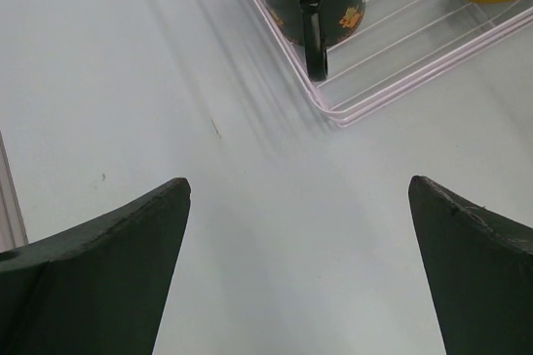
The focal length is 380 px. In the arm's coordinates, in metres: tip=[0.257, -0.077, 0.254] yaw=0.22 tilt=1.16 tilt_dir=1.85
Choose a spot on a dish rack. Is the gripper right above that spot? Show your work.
Dish rack: at (419, 29)
Spot straight below the gripper: (335, 224)
Error right in the picture ≈ 0.101 m
Error up in the picture ≈ 0.207 m
Picture right, in the arm's axes = (cos(yaw), sin(yaw)) = (cos(0.22), sin(0.22)) = (0.976, 0.218)
Picture up, in the arm's axes = (-sin(yaw), cos(yaw)) = (-0.218, 0.976)
Move = error right × picture right + error up × picture up = 0.101 × (0.976, 0.218) + 0.207 × (-0.218, 0.976) = (0.053, 0.224) m
Goal = tip + move = (0.257, -0.077) + (0.053, 0.224) = (0.310, 0.147) m
Length of the move = √(0.053² + 0.224²) = 0.230 m
Lined up (within 0.02 m)? 0.230 ≥ 0.02, so no
